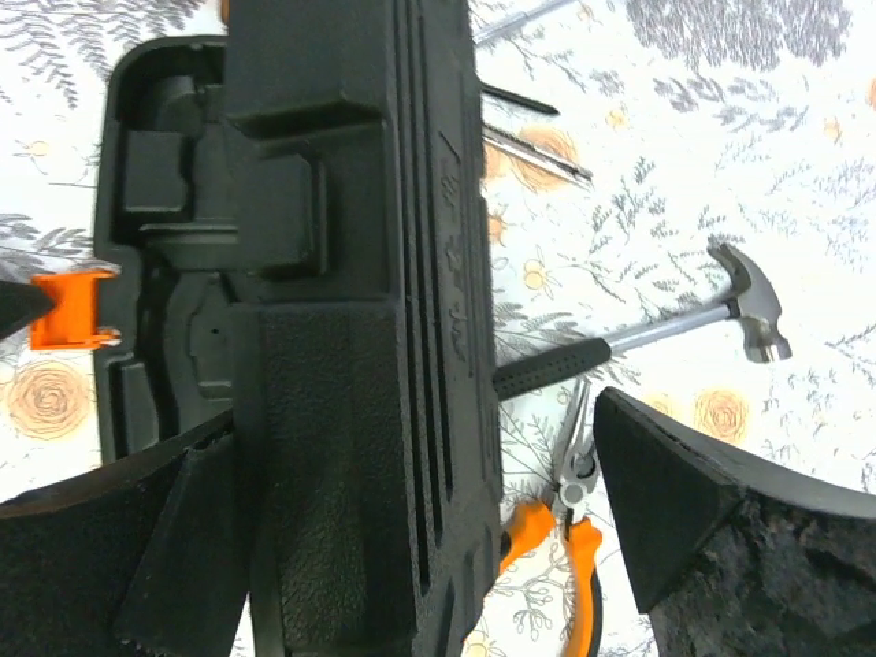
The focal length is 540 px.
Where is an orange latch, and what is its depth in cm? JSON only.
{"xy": [69, 327], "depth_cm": 24.6}
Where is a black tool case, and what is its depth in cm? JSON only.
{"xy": [290, 222], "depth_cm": 9.8}
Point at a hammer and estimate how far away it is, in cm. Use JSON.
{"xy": [753, 304], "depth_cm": 30.3}
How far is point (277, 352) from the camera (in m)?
0.10
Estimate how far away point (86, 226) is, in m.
0.27
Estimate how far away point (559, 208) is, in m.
0.30
